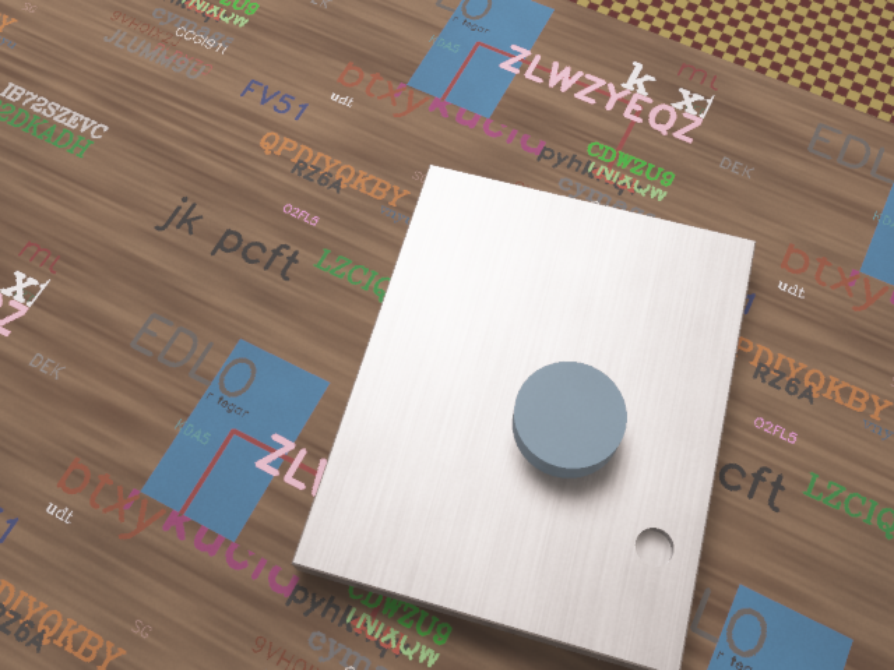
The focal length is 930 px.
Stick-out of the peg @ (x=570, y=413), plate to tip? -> 1.0 cm
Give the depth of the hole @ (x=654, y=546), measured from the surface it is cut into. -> 0.4 cm
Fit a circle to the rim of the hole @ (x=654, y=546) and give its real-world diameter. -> 1.0 cm
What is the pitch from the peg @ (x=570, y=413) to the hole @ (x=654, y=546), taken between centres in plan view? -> 4.0 cm
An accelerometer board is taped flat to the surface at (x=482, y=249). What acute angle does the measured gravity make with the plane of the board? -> 90°
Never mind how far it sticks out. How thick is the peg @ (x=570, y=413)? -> 3.1 cm
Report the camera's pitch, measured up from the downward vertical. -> 24°
